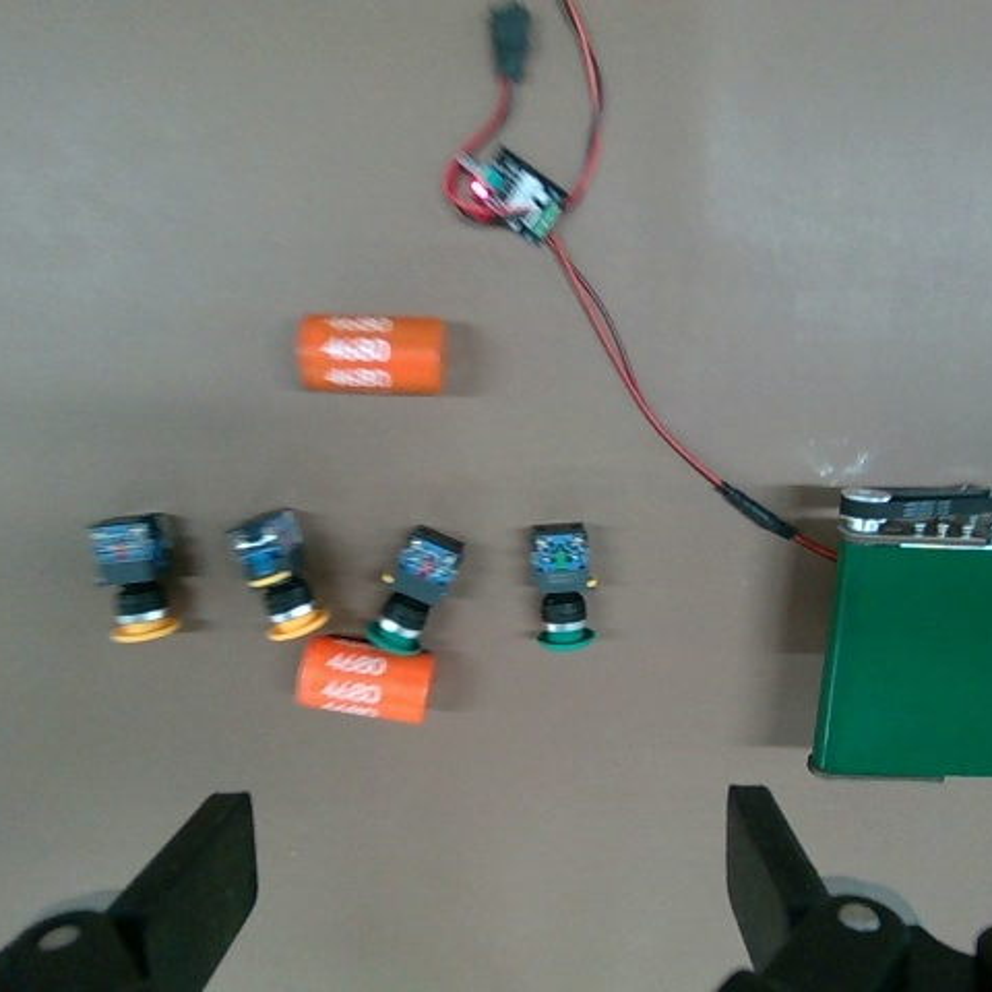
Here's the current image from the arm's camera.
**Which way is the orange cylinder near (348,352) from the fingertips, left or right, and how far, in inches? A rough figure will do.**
4 to the left

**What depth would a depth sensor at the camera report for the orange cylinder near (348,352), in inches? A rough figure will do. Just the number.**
18

